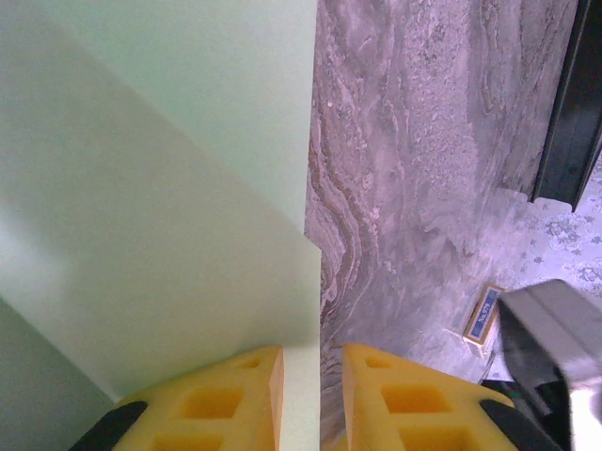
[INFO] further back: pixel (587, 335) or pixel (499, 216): pixel (499, 216)
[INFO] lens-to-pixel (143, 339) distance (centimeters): 7
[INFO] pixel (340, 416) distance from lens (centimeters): 16
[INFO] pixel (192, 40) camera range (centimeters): 6
